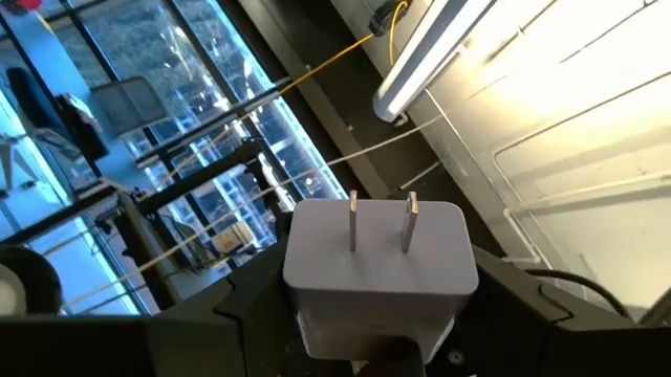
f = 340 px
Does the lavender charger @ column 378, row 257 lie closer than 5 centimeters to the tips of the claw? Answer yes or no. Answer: yes
